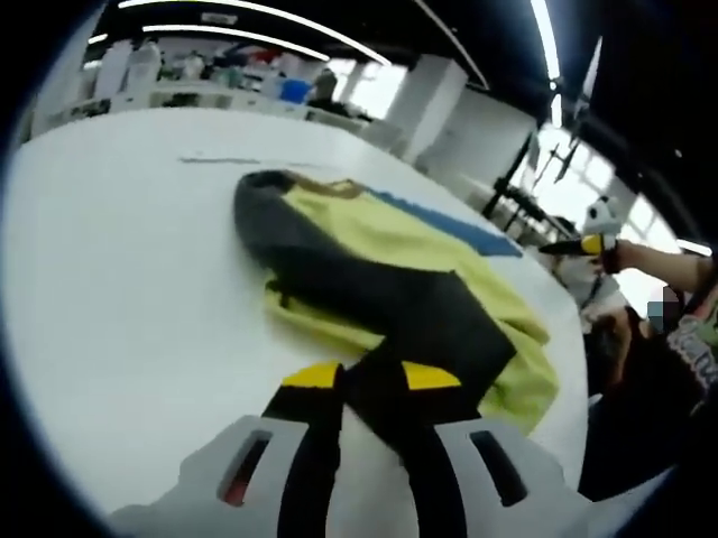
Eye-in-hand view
Prompt: I want to know how far pixel [436, 152] is from the camera. Reply in plain English.
Response: Estimated at 428.8 cm.

Prompt: In three-dimensional space, how far apart are pixel [196, 151] and pixel [445, 202]? Reply in plain English.
Response: Best guess: 55.9 cm.

Prompt: How far from the camera would you say pixel [445, 202] is? Reply in plain English.
Response: 57.9 cm.

